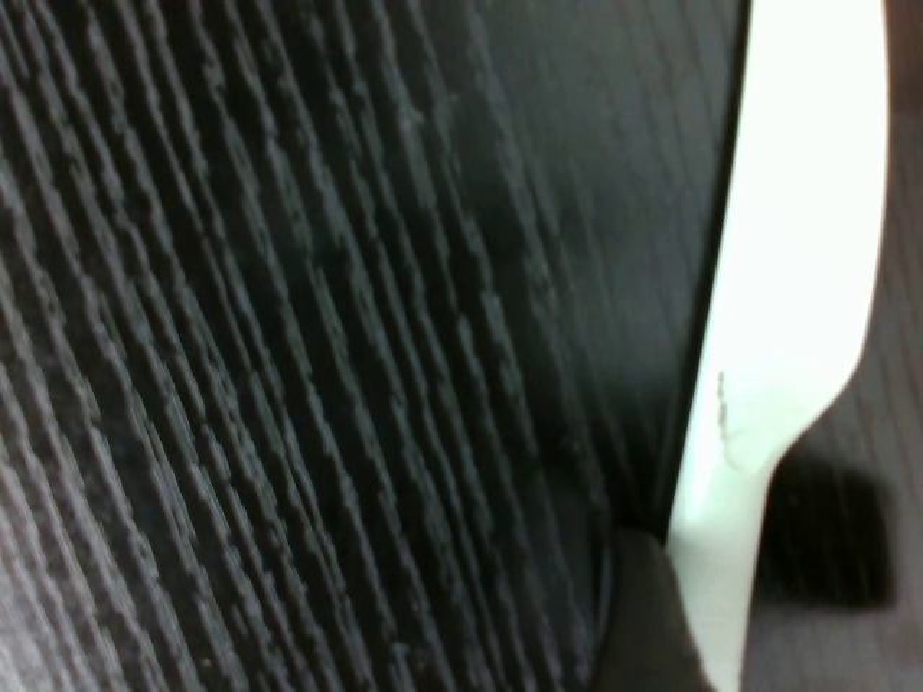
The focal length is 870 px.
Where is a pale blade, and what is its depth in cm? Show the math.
Pixel: (786, 289)
Edges: (703, 331), (860, 355)
Apparent span = √((860 - 703)² + (355 - 331)²) = 159 px
Actual span ≈ 2.2 cm
Depth = focal length × actual span / apparent span = 870 × 2.2 / 159 = 12.0 cm
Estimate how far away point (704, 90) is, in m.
0.11
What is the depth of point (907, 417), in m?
0.12
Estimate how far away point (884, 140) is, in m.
0.12
